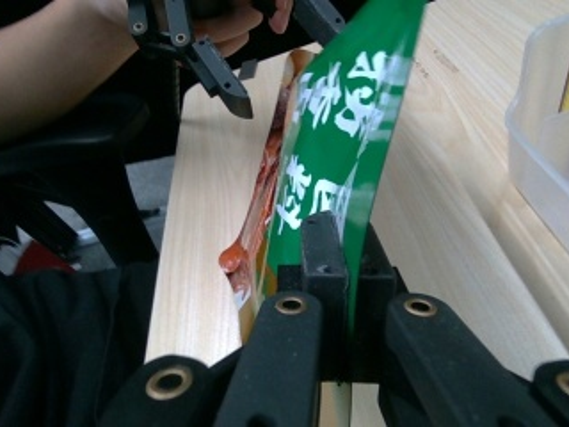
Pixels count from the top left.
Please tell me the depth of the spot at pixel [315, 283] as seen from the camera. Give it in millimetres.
78mm, roughly.
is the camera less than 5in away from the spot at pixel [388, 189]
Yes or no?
no
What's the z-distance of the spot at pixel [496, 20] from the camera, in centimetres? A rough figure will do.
The spot at pixel [496, 20] sits about 39cm away.
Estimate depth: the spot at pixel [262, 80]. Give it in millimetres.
Approximately 457mm.
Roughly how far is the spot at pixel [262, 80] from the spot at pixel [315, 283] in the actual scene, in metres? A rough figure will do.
Estimated: 0.42m.
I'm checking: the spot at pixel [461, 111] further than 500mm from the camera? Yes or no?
no
